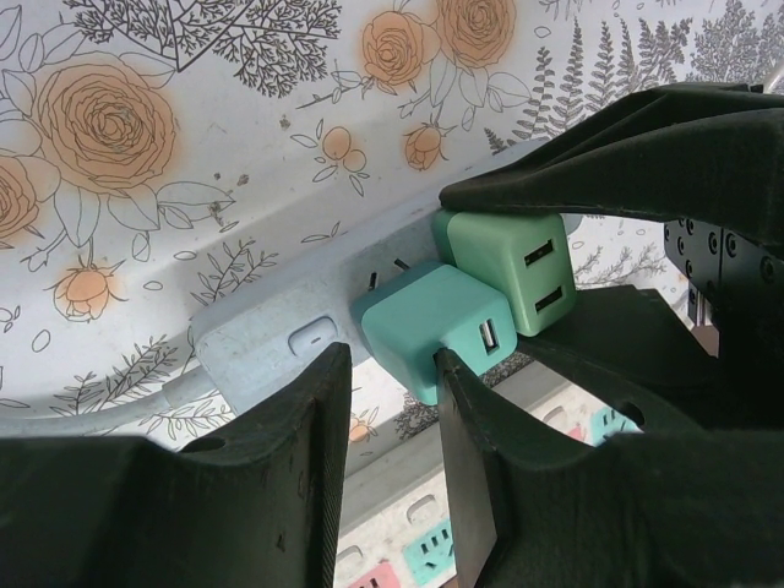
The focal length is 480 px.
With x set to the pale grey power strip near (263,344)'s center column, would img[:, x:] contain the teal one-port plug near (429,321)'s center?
yes

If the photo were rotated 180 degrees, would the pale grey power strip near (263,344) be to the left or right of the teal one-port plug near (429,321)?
right

